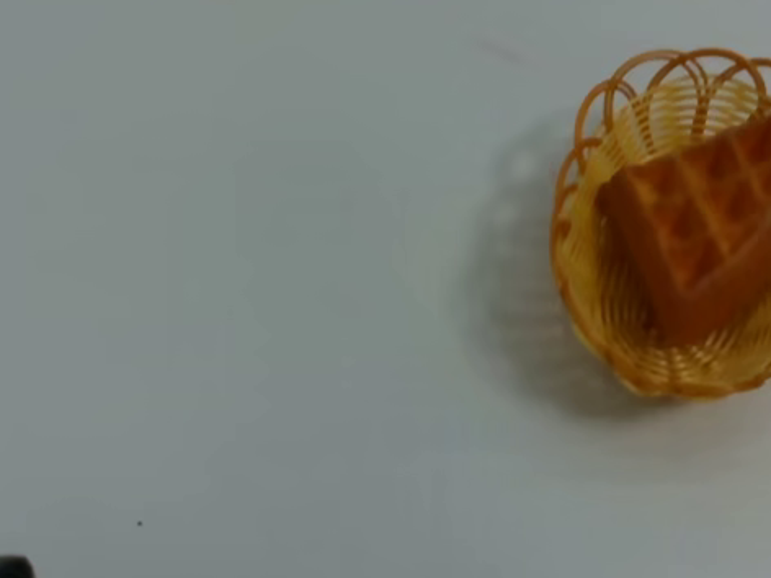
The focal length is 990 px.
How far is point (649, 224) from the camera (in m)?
0.397
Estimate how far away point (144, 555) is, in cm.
35.4
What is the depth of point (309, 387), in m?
0.399
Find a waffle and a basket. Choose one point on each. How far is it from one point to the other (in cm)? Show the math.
Waffle: at (709, 221), depth ≈ 39.2 cm
Basket: at (592, 284), depth ≈ 40.4 cm
Difference across the image ≈ 5.1 cm
Depth difference = 40.4 − 39.2 = 1.2 cm
Straight-line distance = √(difference across the image² + depth difference²) = √(5.1² + 1.2²) = 5.2 cm
